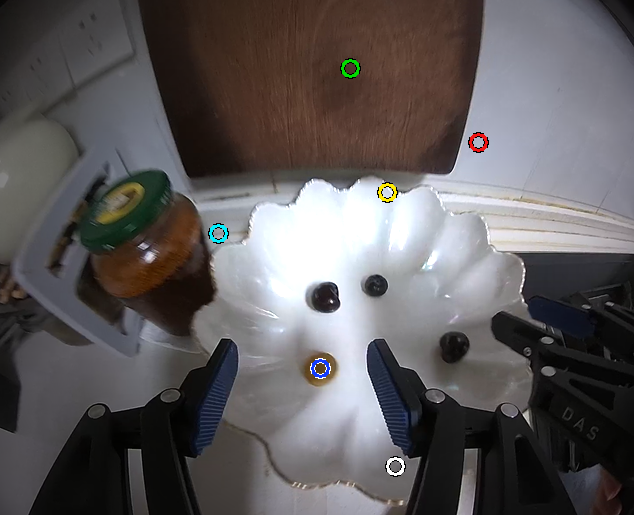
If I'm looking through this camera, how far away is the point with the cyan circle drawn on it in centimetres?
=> 32.1 cm
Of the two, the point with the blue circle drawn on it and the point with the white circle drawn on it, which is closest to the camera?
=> The point with the white circle drawn on it
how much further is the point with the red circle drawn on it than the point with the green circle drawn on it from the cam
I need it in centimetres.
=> 7.4 cm
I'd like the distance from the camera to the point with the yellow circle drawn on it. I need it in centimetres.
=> 27.6 cm
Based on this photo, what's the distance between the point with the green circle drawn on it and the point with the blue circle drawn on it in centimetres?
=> 23.9 cm
